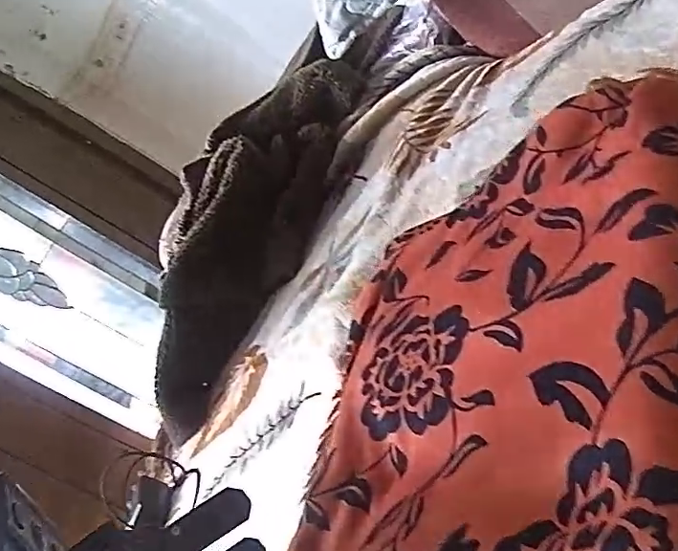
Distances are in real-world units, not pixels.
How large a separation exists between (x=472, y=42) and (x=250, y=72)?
25.40 inches

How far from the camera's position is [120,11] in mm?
1158

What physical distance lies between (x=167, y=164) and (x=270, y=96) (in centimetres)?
64.1

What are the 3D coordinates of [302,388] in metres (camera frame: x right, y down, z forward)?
(-0.031, 0.095, 0.494)

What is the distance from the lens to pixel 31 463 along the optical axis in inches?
38.67

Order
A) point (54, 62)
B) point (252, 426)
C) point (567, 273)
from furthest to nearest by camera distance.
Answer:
point (54, 62) > point (252, 426) > point (567, 273)

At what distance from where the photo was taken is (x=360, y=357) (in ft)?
1.11

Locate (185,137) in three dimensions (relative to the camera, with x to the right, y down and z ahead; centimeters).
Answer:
(-39.3, -36.0, 143.7)

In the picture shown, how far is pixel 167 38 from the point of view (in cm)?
120.1

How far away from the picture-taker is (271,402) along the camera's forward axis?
1.784 ft

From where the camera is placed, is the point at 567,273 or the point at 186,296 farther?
the point at 186,296

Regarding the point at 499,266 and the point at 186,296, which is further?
the point at 186,296

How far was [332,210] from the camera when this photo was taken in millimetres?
731

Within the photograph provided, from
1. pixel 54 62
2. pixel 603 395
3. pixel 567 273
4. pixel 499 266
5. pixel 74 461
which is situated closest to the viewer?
pixel 603 395

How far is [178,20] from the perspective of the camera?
1153 millimetres

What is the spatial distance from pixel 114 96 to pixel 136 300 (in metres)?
0.53

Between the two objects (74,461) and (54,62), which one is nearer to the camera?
(74,461)

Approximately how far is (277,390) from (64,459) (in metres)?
0.71

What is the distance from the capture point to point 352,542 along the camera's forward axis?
255 mm

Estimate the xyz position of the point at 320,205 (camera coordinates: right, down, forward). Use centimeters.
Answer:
(-2.5, -9.1, 76.3)

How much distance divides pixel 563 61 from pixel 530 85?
0.131 ft

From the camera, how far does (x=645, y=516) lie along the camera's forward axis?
14.0cm

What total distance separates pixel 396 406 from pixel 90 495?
0.97 m
